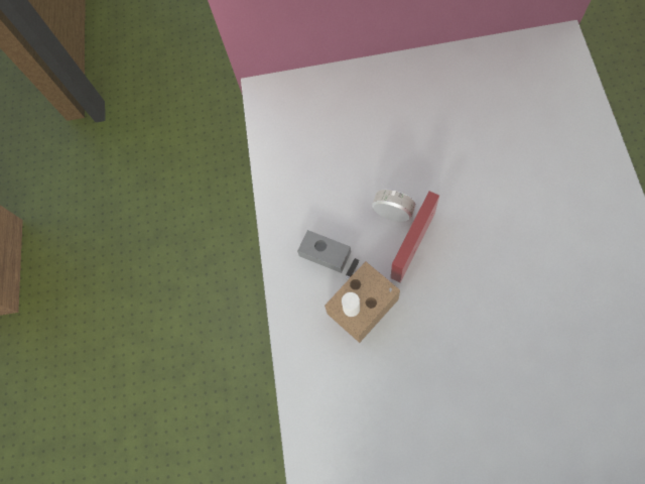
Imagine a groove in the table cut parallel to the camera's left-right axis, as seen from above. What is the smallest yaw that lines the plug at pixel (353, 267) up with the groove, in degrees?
approximately 63°
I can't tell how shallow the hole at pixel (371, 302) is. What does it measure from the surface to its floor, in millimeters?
approximately 20 millimetres
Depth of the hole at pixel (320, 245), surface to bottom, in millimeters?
approximately 13 millimetres
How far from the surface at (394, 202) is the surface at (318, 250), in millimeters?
approximately 185 millimetres
